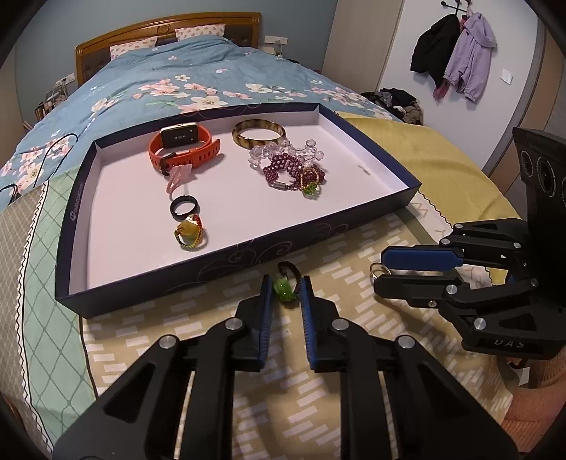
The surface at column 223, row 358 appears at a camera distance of 2.4 in.
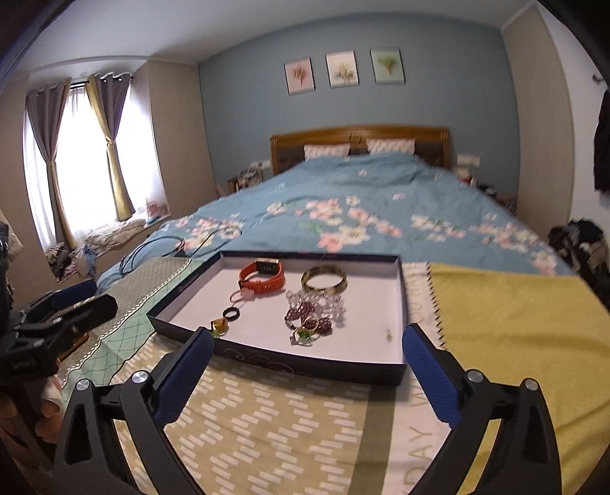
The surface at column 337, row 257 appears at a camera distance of 13.2 in.
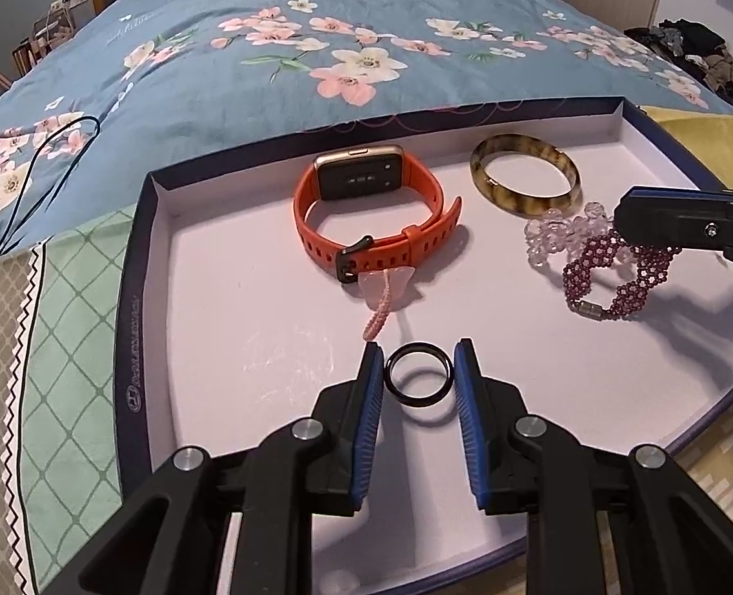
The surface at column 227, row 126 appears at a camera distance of 13.5 in.
